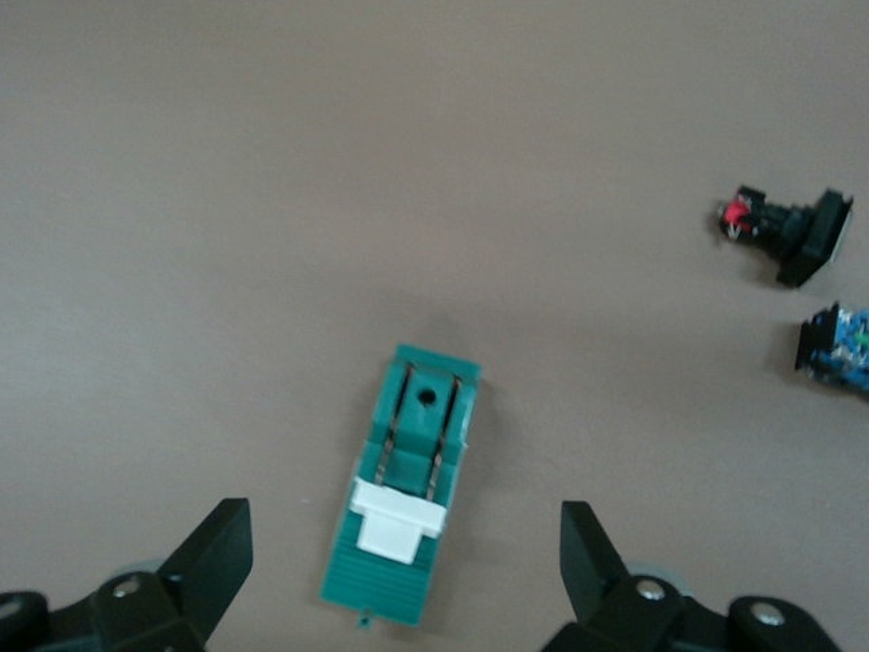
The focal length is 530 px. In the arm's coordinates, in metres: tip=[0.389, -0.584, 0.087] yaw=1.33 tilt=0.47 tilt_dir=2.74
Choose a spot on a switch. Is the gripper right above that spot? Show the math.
Switch: pixel (406, 511)
Where the gripper would land: (404, 532)
Offset right in the picture ≈ 0.001 m
Offset up in the picture ≈ 0.008 m
Picture right, in the arm's axes = (cos(yaw), sin(yaw)) = (cos(1.33), sin(1.33)) = (0.238, 0.971)
Picture up, in the arm's axes = (-sin(yaw), cos(yaw)) = (-0.971, 0.238)
Move = offset right × picture right + offset up × picture up = 0.001 × (0.238, 0.971) + 0.008 × (-0.971, 0.238) = (-0.008, 0.003) m
Target = tip + move = (0.389, -0.584) + (-0.008, 0.003) = (0.381, -0.581) m
Length of the move = √((-0.008)² + 0.003²) = 0.009 m
Lined up (within 0.02 m)? 0.009 < 0.02, so yes
